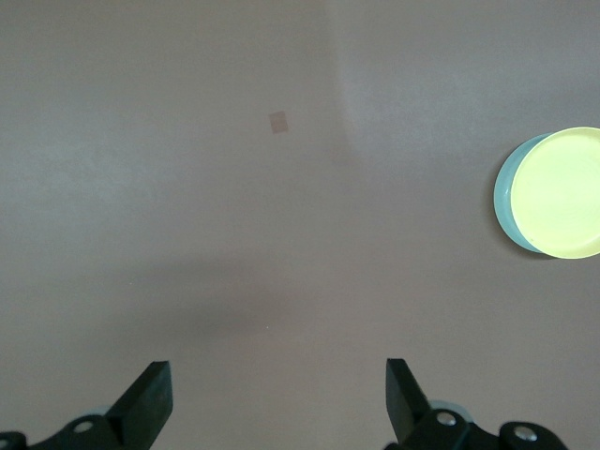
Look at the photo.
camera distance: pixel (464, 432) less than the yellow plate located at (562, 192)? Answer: yes
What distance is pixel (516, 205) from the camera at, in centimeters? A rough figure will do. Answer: 53 centimeters
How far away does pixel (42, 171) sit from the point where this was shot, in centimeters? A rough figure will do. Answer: 56 centimeters
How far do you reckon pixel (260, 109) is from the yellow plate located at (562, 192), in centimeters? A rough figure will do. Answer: 46 centimeters
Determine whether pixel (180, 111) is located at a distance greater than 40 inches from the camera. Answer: no
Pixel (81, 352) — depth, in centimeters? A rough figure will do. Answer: 59 centimeters
